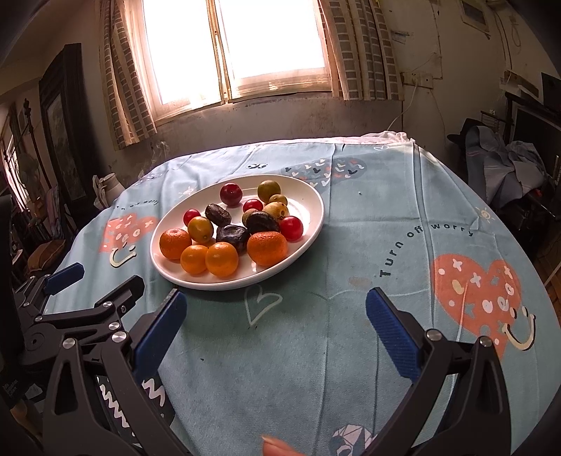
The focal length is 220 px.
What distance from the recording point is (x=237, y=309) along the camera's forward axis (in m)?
0.213

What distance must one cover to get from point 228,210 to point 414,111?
1104 mm

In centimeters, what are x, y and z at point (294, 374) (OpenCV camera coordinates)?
(1.4, 12.1, 14.9)

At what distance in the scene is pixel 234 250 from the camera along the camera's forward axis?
23.8cm

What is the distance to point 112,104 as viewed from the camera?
2.505 ft

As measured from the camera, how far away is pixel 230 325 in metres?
0.198

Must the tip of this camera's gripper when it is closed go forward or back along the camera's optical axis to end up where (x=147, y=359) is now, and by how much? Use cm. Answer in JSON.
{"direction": "back", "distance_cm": 6.7}

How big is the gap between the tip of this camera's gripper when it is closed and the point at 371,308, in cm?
5.6

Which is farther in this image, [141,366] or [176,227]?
[176,227]

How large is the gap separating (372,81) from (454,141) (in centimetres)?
55.1

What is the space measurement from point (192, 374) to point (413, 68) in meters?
1.367

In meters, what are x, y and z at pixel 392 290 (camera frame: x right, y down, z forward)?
(0.116, 0.062, 0.190)

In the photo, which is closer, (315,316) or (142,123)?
(315,316)

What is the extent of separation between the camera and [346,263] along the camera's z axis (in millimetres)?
233

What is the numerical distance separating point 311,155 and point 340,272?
36.3 cm

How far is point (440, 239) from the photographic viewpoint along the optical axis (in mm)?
217

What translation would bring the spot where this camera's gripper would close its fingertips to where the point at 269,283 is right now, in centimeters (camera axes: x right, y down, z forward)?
(-1.1, 2.4, 10.3)

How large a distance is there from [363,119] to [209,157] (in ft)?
2.612

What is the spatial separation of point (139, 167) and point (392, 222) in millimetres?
1497

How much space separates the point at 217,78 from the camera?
0.866 meters

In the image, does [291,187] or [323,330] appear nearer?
[323,330]

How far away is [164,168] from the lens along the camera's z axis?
2.196 ft

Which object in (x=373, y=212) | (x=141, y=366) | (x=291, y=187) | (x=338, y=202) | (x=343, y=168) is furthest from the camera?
(x=343, y=168)

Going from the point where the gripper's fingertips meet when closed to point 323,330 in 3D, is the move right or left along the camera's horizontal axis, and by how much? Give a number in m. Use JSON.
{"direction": "right", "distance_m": 0.040}

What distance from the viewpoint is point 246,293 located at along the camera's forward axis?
0.227 m

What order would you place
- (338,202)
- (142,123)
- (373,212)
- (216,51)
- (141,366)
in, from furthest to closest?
(142,123) → (216,51) → (338,202) → (373,212) → (141,366)

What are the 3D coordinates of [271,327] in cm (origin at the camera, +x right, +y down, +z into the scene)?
(-0.7, 9.3, 19.1)
